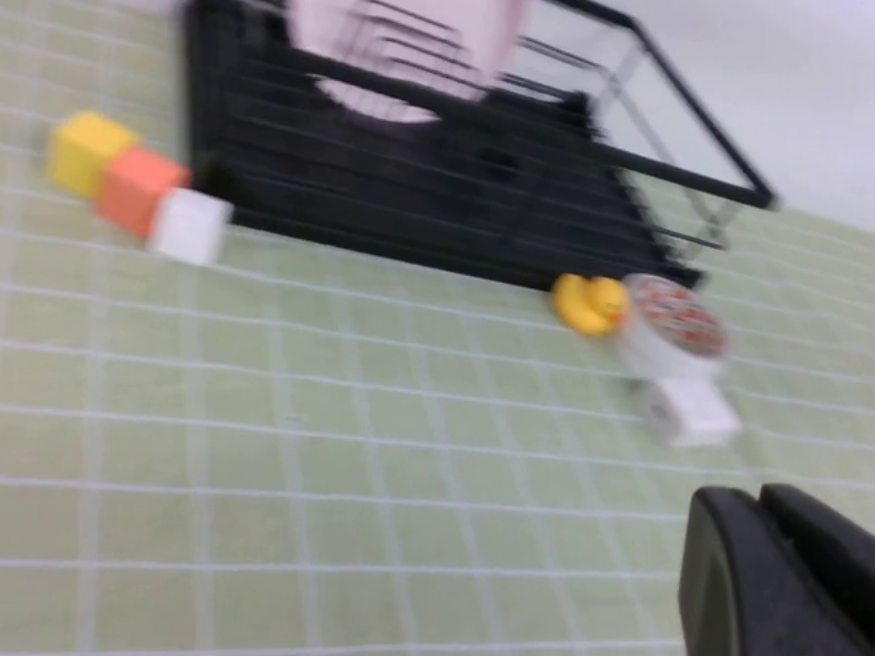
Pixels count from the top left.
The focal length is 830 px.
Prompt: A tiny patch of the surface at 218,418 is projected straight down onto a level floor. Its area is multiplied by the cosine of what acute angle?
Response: About 0 degrees

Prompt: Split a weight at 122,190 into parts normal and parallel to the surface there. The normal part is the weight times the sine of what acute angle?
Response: About 2 degrees

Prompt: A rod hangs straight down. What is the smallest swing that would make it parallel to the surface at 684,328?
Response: About 59 degrees

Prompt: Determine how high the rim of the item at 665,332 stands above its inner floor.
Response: About 23 mm

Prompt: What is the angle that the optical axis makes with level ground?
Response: About 37 degrees

